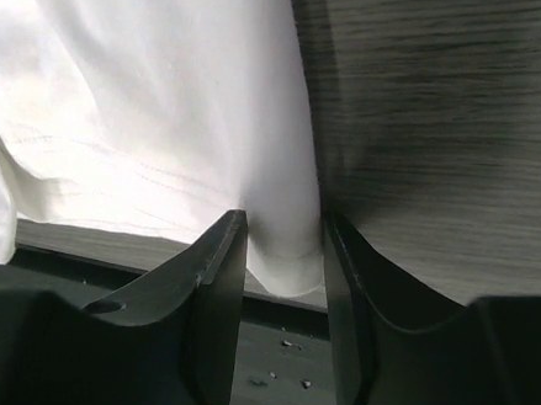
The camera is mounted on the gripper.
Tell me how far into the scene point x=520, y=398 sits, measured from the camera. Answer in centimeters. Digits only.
3.1
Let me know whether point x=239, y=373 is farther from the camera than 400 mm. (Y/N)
N
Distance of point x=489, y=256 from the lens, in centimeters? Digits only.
13.0
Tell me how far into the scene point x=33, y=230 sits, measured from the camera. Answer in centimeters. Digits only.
25.5
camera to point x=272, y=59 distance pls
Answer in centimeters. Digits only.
11.3
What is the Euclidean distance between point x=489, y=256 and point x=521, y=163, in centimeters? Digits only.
3.2
